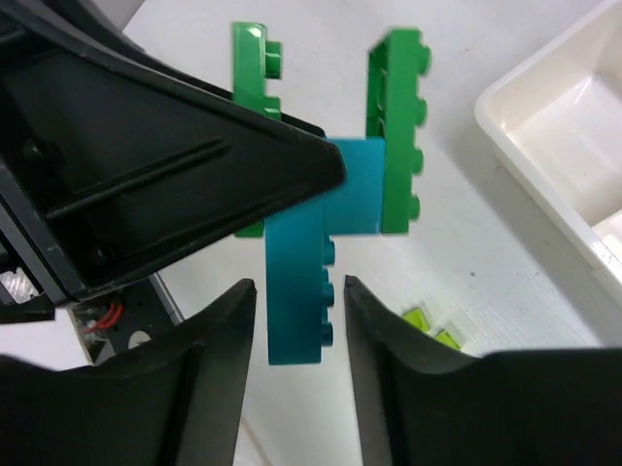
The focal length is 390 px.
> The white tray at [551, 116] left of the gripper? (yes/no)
no
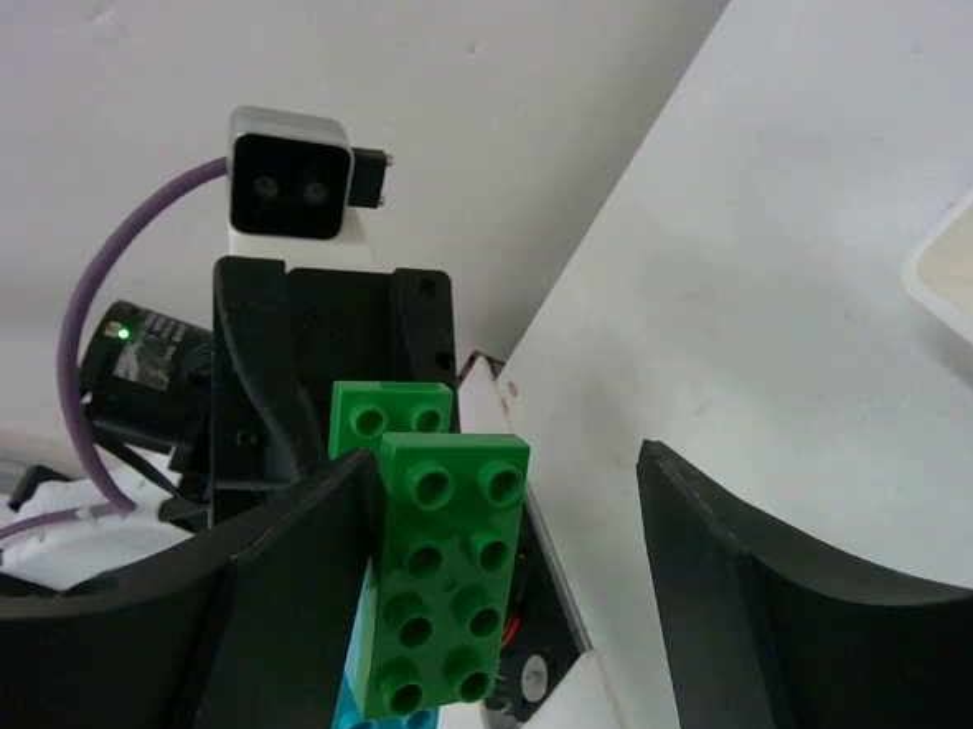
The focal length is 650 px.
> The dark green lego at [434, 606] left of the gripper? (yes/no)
yes
